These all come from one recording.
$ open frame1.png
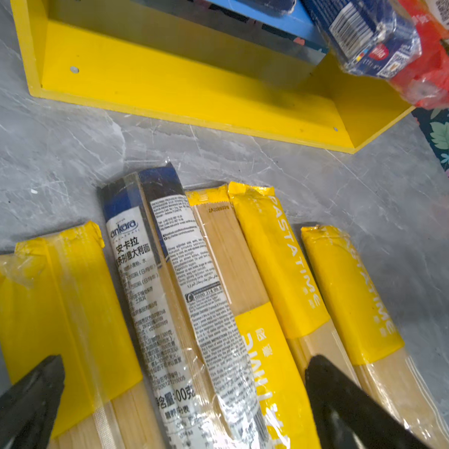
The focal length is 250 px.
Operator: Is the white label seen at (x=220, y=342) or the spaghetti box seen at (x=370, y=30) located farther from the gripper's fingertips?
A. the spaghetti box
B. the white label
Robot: A
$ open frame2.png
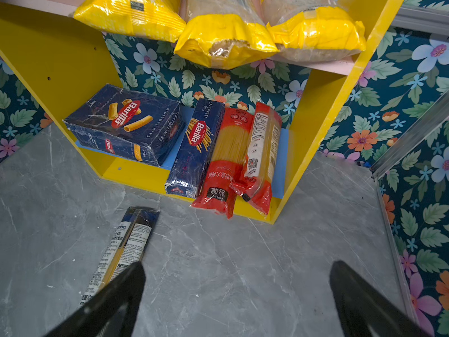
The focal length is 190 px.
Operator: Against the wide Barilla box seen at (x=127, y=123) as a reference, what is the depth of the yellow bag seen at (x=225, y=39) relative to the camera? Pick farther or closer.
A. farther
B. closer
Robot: B
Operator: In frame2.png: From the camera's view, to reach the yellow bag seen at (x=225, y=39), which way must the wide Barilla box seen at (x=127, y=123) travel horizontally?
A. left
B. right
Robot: B
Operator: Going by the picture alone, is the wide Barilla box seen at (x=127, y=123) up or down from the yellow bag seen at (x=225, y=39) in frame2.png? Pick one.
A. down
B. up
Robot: A
